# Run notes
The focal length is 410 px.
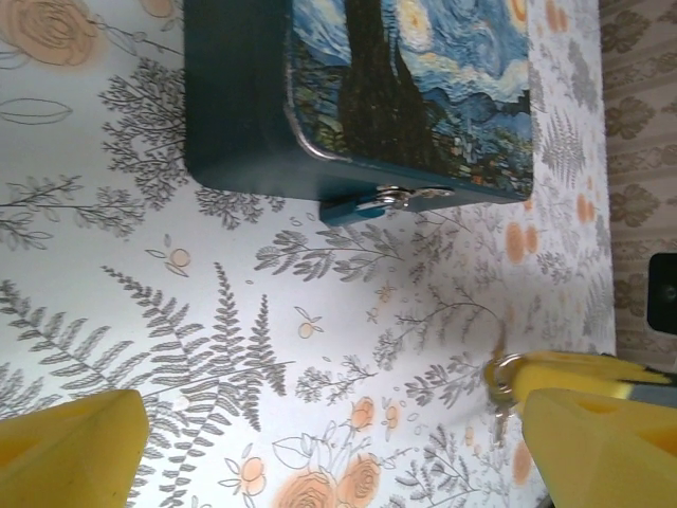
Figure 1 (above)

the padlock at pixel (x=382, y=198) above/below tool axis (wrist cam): 1.1 centimeters up.
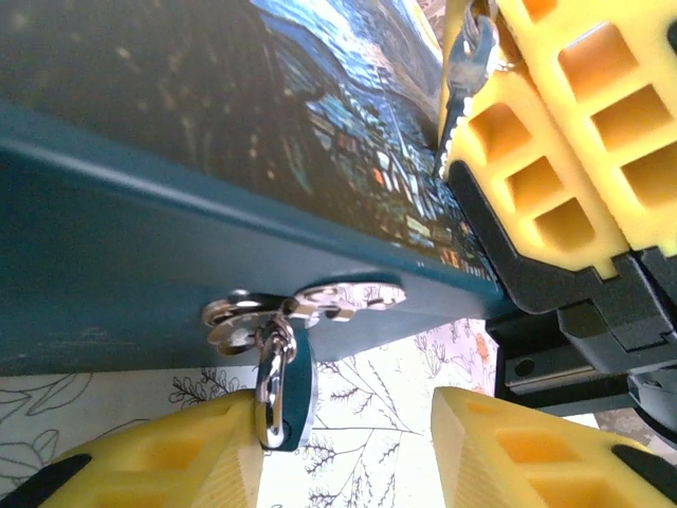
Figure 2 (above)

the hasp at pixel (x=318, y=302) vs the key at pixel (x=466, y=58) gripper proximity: The hasp.
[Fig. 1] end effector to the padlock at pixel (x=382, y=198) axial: 11.6 centimeters.
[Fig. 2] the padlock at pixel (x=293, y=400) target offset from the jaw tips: 1.3 centimeters to the left, 0.2 centimeters up and 0.1 centimeters back.
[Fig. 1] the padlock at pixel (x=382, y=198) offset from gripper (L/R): 1.7 centimeters to the right.
